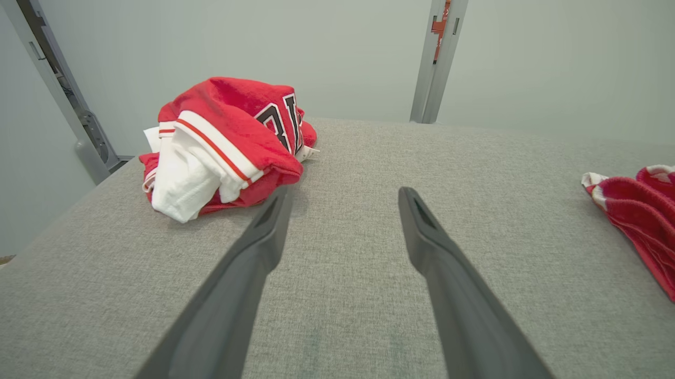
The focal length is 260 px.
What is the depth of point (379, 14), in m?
0.58
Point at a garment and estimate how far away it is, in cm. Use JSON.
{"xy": [235, 135], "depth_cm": 20.1}
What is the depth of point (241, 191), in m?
0.20
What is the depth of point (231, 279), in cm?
6.6
